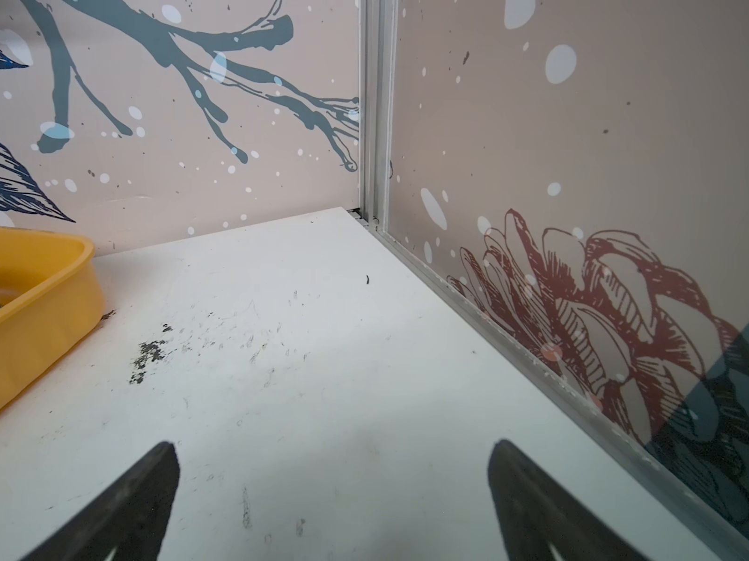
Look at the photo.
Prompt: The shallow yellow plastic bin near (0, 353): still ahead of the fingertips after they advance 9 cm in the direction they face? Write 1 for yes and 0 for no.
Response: 1

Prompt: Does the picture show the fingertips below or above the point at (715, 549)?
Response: above

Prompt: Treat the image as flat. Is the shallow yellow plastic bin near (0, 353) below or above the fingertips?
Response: above

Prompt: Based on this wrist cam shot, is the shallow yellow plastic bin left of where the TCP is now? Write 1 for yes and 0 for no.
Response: 1

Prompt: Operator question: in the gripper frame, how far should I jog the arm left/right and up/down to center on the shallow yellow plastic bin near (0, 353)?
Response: 23.0 cm to the left and 5.6 cm down

